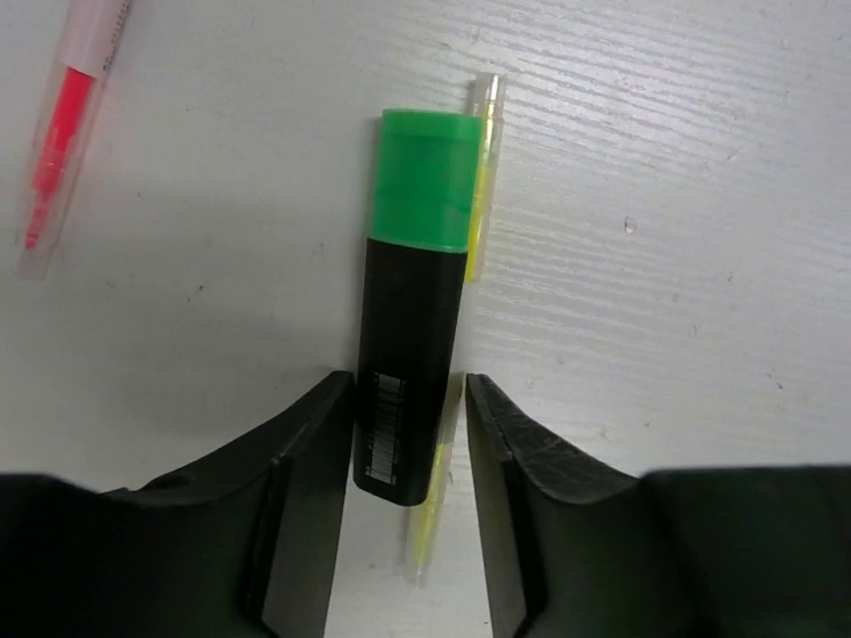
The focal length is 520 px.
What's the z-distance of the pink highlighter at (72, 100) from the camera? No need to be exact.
roughly 12 centimeters

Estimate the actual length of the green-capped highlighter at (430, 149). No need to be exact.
roughly 10 centimeters

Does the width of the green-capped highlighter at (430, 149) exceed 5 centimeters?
no

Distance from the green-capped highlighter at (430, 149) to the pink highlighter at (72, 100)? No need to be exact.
roughly 9 centimeters

